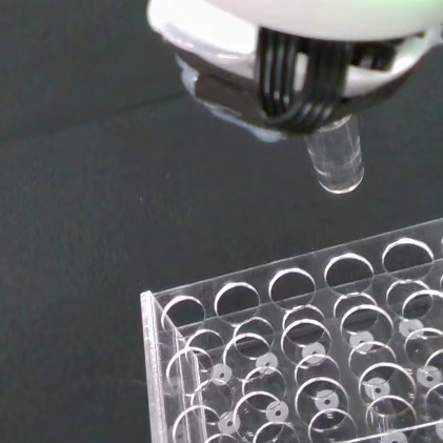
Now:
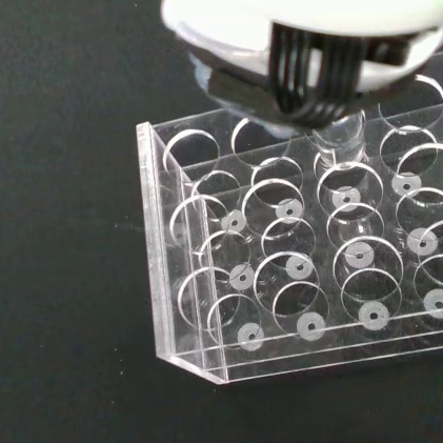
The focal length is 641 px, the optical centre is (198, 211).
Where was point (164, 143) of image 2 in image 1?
[162, 307]
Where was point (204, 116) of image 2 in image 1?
[194, 285]
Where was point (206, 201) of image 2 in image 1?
[197, 355]
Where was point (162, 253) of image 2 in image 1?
[160, 394]
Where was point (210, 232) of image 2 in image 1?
[201, 381]
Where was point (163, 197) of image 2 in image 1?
[161, 352]
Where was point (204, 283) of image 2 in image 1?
[195, 427]
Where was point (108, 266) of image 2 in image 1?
[113, 417]
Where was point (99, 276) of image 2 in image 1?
[105, 426]
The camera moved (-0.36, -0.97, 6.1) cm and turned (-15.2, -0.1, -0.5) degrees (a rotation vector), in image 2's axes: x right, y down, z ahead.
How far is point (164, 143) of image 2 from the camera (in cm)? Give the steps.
Match in image 1: (162, 307)
Lens distortion: small
Corrected for the turn = (162, 307) rotated by (15.2, 0.1, 0.5) degrees = (163, 136)
Disparity in y = 136 - 143 = -7 px, too small to triangulate
Depth by eye ~ 21.3 cm
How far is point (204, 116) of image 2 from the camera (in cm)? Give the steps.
Match in image 1: (194, 285)
Lens distortion: small
Corrected for the turn = (194, 285) rotated by (15.2, 0.1, 0.5) degrees = (195, 114)
Disparity in x = 195 - 204 = -9 px, too small to triangulate
Depth by eye ~ 21.6 cm
